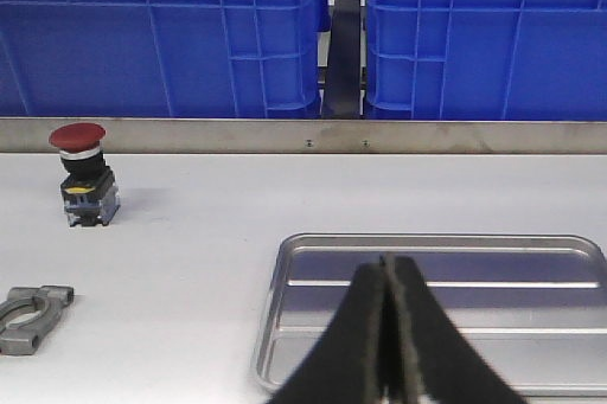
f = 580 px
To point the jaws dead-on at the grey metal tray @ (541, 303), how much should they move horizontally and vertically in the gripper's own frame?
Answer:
Move the gripper 10.5 cm to the right and 16.4 cm down.
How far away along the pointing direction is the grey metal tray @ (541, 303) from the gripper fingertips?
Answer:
About 23.1 cm.
